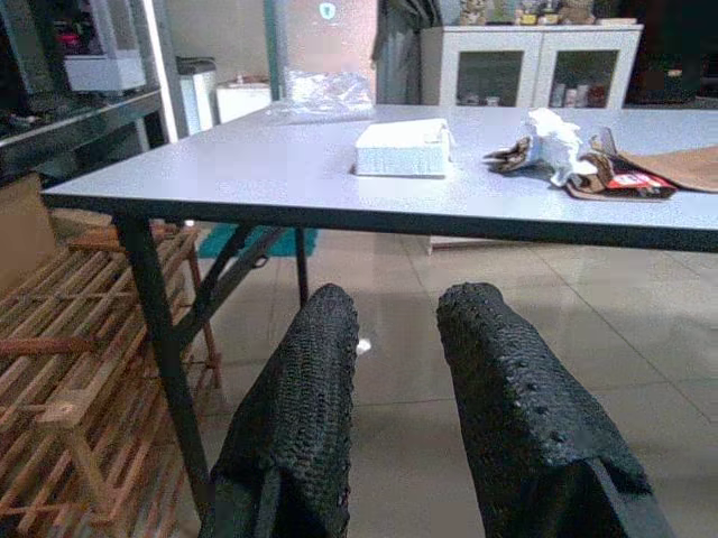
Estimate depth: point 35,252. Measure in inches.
33

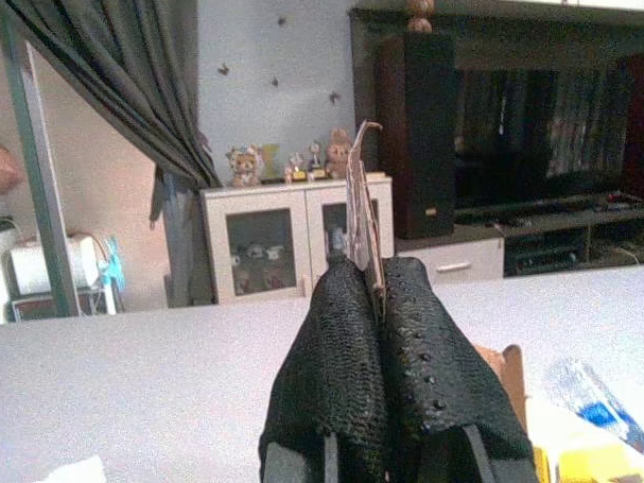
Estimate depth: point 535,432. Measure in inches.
11

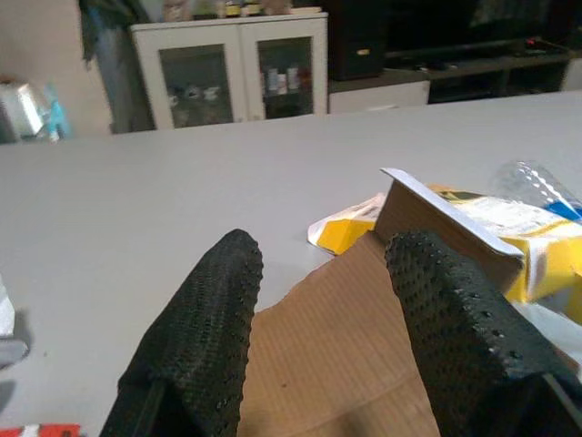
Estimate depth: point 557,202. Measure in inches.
10

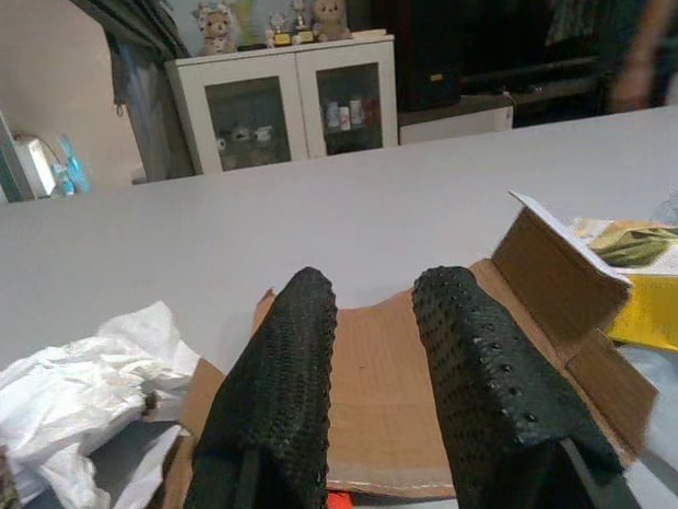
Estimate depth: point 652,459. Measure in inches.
7

